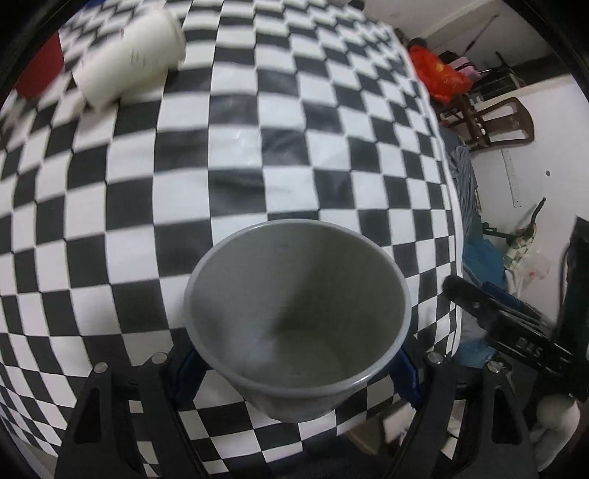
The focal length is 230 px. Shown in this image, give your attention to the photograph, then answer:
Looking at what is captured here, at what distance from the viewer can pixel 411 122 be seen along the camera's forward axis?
252mm

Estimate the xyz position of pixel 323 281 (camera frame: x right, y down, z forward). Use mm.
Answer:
(15, 17, 124)

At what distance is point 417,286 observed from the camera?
0.240 m

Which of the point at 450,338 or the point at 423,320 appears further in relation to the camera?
the point at 450,338

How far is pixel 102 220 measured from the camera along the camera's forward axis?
120 millimetres

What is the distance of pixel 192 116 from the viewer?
0.146 meters

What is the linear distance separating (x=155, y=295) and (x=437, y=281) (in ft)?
1.026

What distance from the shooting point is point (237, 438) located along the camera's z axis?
0.153 meters

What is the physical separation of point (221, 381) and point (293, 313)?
0.289ft

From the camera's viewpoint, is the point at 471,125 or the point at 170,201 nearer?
the point at 170,201

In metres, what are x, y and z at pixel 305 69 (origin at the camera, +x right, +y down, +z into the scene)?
(0.011, -0.195, 0.187)

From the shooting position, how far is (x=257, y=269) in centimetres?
11.6

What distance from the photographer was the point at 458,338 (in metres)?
0.295

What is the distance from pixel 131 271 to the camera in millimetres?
130

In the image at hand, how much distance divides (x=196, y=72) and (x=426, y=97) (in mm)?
362

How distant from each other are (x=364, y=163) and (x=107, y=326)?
10.70 inches

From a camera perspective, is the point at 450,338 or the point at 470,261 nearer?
the point at 450,338

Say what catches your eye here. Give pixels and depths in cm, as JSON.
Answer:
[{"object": "checkered table", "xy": [236, 177], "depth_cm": 16.1}, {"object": "grey cup", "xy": [298, 324], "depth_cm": 14.5}]
